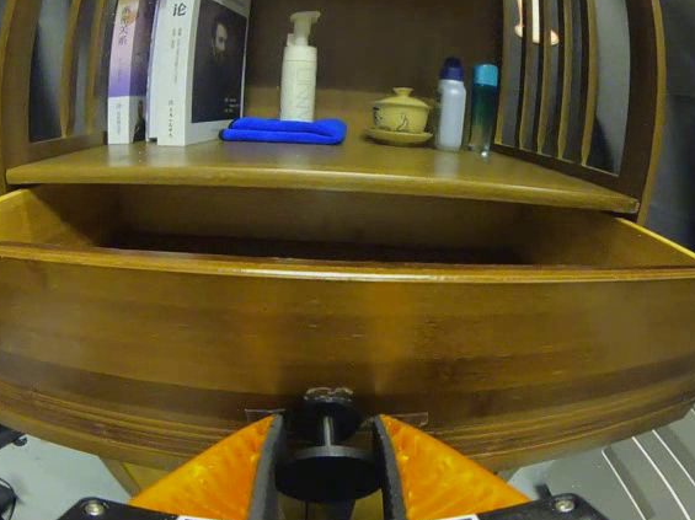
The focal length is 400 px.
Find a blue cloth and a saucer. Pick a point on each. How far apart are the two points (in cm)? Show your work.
Blue cloth: pixel (252, 127), depth ~ 43.6 cm
Saucer: pixel (384, 137), depth ~ 47.1 cm
Difference in the image plane ~ 15.5 cm
Depth difference = 47.1 - 43.6 = 3.5 cm
Straight-line distance = sqrt(difference in the image plane**2 + depth difference**2) = sqrt(15.5**2 + 3.5**2) = 15.9 cm
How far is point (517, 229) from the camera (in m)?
0.458
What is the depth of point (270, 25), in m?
0.510
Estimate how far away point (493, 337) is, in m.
0.137
